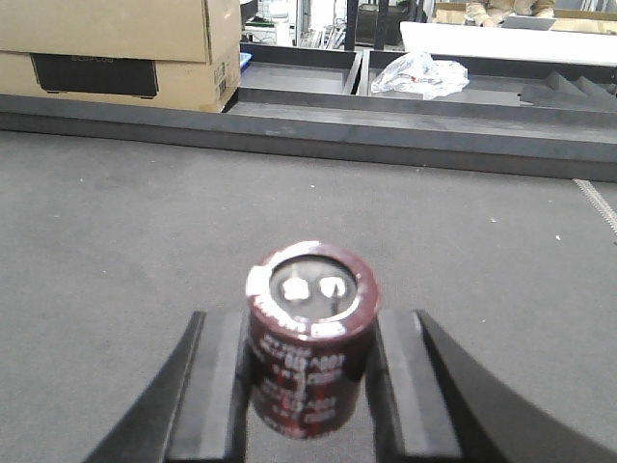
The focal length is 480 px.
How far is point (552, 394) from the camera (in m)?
0.497
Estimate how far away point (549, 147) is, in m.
0.887
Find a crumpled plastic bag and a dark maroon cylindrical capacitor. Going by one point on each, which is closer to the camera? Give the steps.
Crumpled plastic bag: pixel (419, 72), depth ≈ 153.1 cm
Dark maroon cylindrical capacitor: pixel (310, 338), depth ≈ 10.0 cm
Comparison: 10.0 < 153.1
Closer to the camera: dark maroon cylindrical capacitor
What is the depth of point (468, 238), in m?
0.732
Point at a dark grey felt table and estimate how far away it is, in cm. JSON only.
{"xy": [145, 222], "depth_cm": 73.8}
